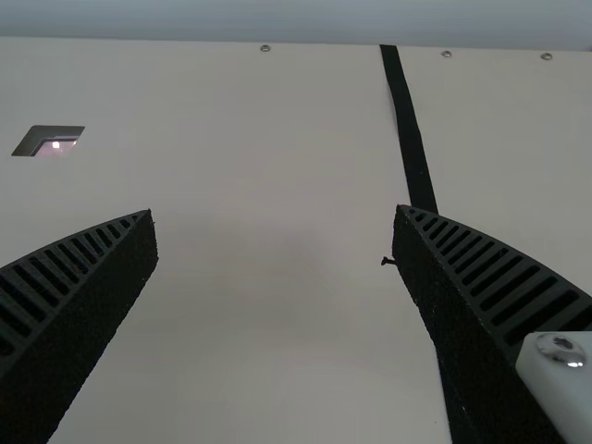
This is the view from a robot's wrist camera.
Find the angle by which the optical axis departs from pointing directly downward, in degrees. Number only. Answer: 36
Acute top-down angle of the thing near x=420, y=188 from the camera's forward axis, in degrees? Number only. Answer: 2
